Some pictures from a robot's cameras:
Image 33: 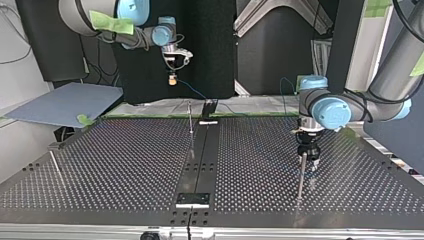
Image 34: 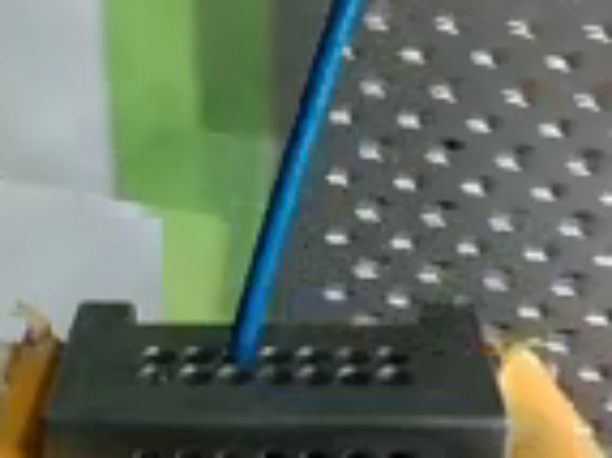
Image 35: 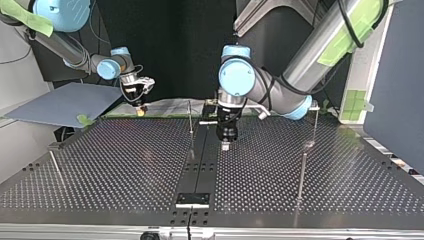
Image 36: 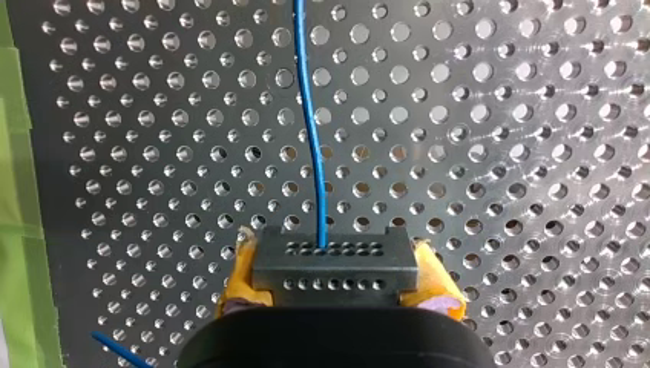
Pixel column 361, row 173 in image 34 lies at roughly 383mm from the camera.
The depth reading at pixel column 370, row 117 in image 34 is 375mm.
